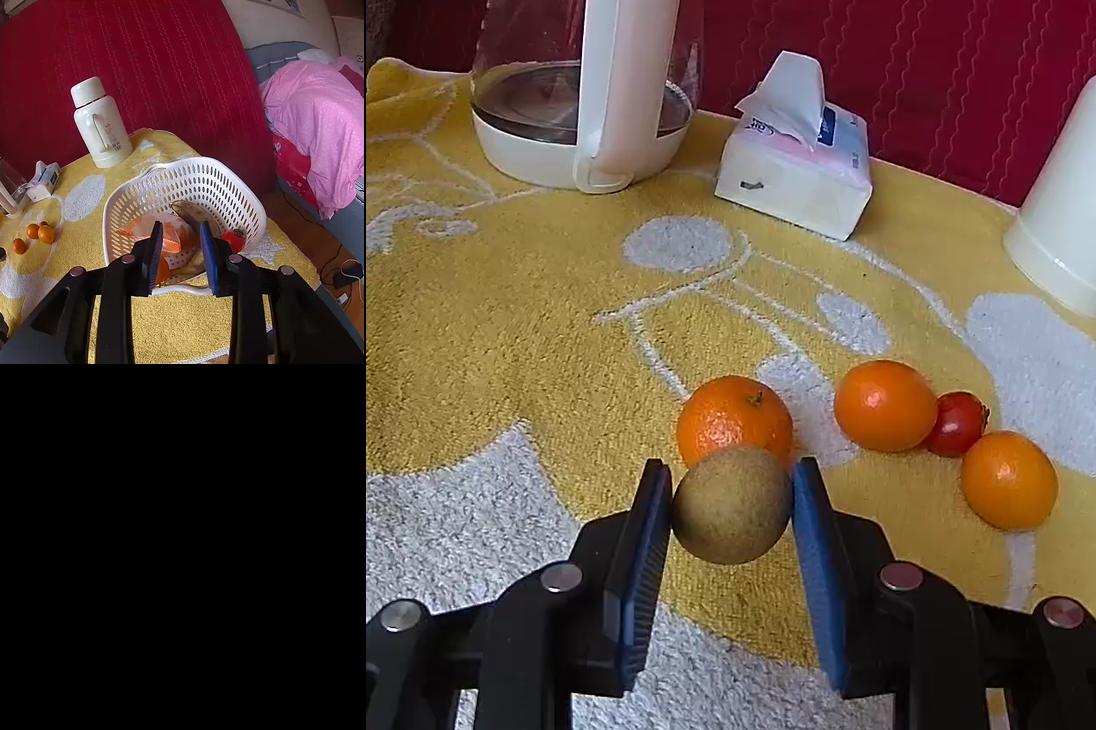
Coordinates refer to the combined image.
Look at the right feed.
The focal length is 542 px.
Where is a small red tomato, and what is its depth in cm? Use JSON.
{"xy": [958, 421], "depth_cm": 21.1}
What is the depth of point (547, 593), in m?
0.07
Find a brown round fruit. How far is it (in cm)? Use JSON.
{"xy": [730, 504], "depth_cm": 11.5}
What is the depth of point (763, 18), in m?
0.65
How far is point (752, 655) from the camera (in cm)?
14.3
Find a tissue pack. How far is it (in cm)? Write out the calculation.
Position in the image: (798, 161)
Edge pixels: (739, 118), (869, 165)
Apparent size = √((869 - 739)² + (165 - 118)²) = 138 px
Real size ≈ 8.6 cm
Distance from the camera = focal length × real size / apparent size = 542 × 8.6 / 138 = 33.8 cm
